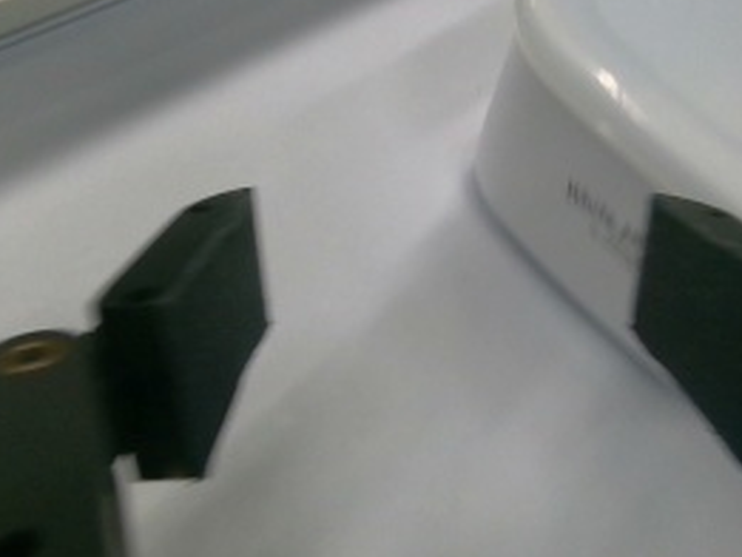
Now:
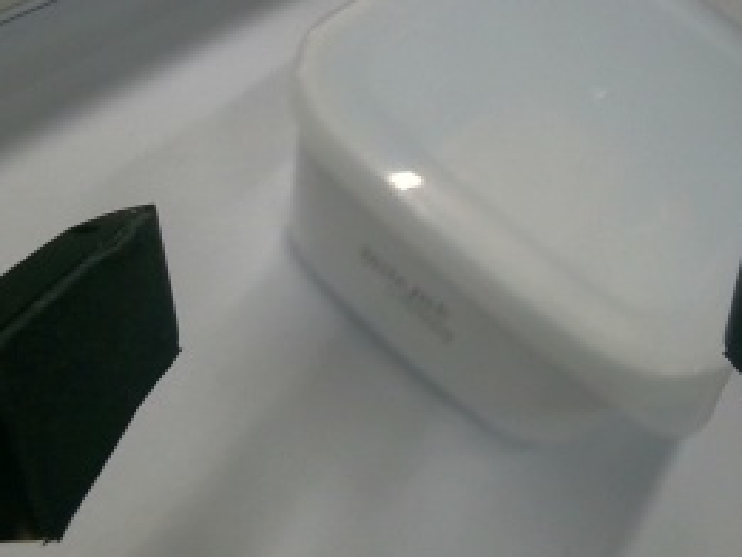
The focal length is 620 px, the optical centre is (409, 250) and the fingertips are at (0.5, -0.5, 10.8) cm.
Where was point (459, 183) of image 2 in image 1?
[693, 109]
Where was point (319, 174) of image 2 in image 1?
[538, 97]
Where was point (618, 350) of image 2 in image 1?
out of view
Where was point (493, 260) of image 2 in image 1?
[731, 184]
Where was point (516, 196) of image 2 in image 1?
out of view
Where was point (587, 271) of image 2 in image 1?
out of view
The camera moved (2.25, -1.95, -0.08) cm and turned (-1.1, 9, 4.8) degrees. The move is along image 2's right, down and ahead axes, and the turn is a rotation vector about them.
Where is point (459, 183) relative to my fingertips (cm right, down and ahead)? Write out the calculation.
In image 1: (693, 109)
Lens distortion: small
With the camera's turn undone = (693, 109) rotated by (1.1, -9, -4.8) degrees = (571, 86)
Disparity in x = 571 − 459 = 112 px
Pixels from centre = 571 − 409 = 162 px
Depth = (focal length × move right − pixels from centre × move ahead) / disparity = (620 × 2.25 − 162 × (-0.08)) / 112 = (1395 − (-12.96)) / 112 = 1407.96 / 112 = 12.6 cm
Right of the camera = (x − centre x) × depth / focal length = (459 − 409) × 12.6 / 620 = 1.0 cm
Down from the camera = (y − centre y) × depth / focal length = (183 − 250) × 12.6 / 620 = -1.4 cm
From the fingertips = (right, down, depth) − fingertips = (1.0, -1.4, 12.6) − (0.5, -0.5, 10.8) = (0.5, -0.9, 1.8) cm
Between the fingers? no
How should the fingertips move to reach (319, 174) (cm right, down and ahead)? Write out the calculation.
In image 1: (538, 97)
Lens distortion: small
With the camera's turn undone = (538, 97) rotated by (1.1, -9, -4.8) degrees = (426, 81)
Disparity in x = 426 − 319 = 107 px
Pixels from centre = 426 − 409 = 17 px
Depth = (focal length × move right − pixels from centre × move ahead) / disparity = (620 × 2.25 − 17 × (-0.08)) / 107 = (1395 − (-1.36)) / 107 = 1396.36 / 107 = 13.1 cm
Right of the camera = (x − centre x) × depth / focal length = (319 − 409) × 13.1 / 620 = -1.9 cm
Down from the camera = (y − centre y) × depth / focal length = (174 − 250) × 13.1 / 620 = -1.6 cm
From the fingertips = (right, down, depth) − fingertips = (-1.9, -1.6, 13.1) − (0.5, -0.5, 10.8) = (-2.4, -1.1, 2.3) cm
Between the fingers? no
